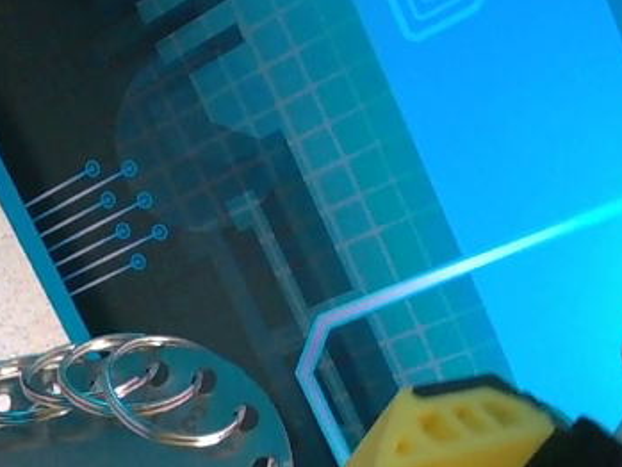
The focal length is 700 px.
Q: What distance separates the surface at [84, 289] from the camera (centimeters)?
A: 76.9
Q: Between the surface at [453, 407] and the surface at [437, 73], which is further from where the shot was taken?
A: surface at [437, 73]
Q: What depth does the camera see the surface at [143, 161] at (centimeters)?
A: 72.9
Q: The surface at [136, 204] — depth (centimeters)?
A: 73.9
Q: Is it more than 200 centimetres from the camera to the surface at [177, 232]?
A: no
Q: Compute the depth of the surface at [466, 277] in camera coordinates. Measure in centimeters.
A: 67.2
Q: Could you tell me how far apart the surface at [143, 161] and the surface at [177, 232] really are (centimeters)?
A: 8.2
